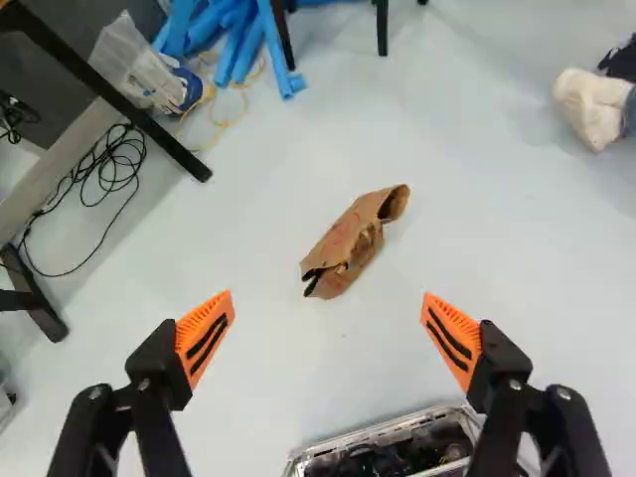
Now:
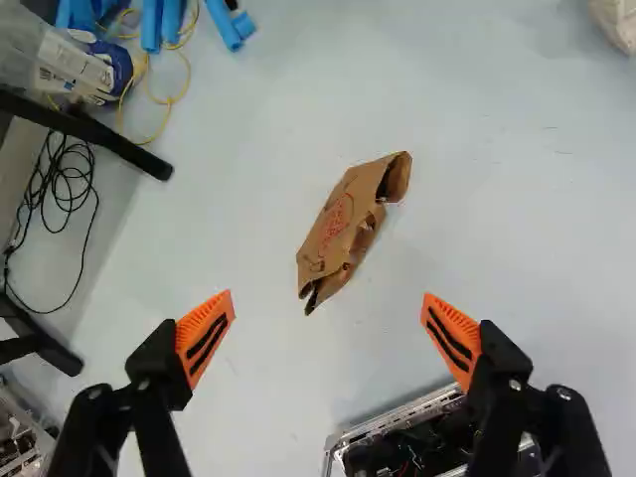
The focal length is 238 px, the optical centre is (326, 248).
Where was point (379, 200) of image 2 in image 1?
[380, 219]
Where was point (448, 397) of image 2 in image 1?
[419, 422]
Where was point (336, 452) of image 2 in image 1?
[298, 465]
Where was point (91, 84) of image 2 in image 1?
[166, 97]
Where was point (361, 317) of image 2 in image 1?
[347, 331]
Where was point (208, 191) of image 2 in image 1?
[236, 197]
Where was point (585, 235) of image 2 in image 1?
[554, 290]
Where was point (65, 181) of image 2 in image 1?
[113, 165]
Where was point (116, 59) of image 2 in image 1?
[191, 84]
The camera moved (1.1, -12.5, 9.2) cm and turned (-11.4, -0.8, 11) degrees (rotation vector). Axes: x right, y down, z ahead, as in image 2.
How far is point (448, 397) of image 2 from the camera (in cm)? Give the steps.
In image 1: (419, 422)
Lens distortion: small
With the camera's turn undone = (419, 422) rotated by (11.4, 0.8, -11) degrees = (437, 341)
Parallax in y = 341 - 397 = -56 px
Pixels from centre = 341 - 248 = 93 px
Depth = (focal length · move down - pixels from centre · move ahead) / parallax = (238 · (-12.5) - 93 · 9.2) / (-56) = (-2975 - 855.6) / (-56) = -3830.6 / (-56) = 68.4 cm
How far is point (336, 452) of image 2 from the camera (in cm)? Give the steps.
In image 1: (298, 465)
Lens distortion: small
With the camera's turn undone = (298, 465) rotated by (11.4, 0.8, -11) degrees = (337, 392)
Parallax in y = 392 - 452 = -60 px
Pixels from centre = 392 - 248 = 144 px
Depth = (focal length · move down - pixels from centre · move ahead) / parallax = (238 · (-12.5) - 144 · 9.2) / (-60) = (-2975 - 1324.8) / (-60) = -4299.8 / (-60) = 71.7 cm
